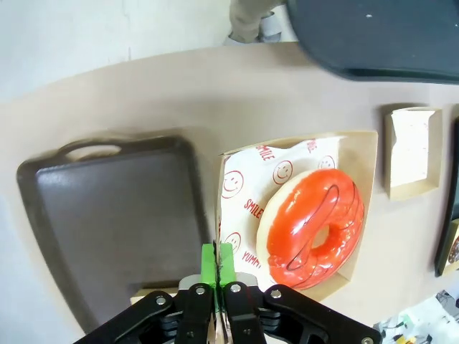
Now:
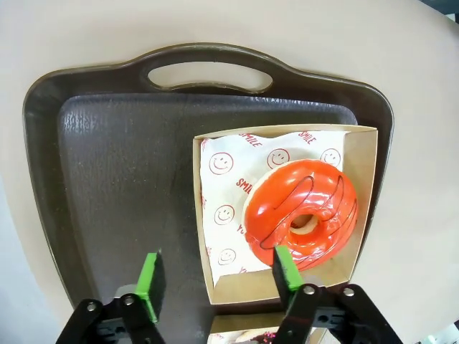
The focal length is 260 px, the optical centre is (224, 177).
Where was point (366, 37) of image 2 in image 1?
[180, 96]
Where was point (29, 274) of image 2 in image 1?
[32, 278]
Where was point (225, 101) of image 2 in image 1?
[103, 162]
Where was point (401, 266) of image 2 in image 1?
hidden
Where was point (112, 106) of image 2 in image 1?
[54, 174]
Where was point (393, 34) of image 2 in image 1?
[203, 83]
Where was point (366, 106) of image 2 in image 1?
[180, 145]
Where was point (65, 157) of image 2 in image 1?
[39, 202]
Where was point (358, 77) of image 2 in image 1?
[179, 125]
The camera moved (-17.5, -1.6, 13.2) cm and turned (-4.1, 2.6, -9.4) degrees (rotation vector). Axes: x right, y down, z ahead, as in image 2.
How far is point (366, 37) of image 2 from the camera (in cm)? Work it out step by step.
Same point in image 1: (180, 96)
Lens distortion: too large to triangulate
Depth ≈ 17.9 cm
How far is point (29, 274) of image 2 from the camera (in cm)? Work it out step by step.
Same point in image 1: (32, 278)
Lens distortion: too large to triangulate
Depth ≈ 23.6 cm
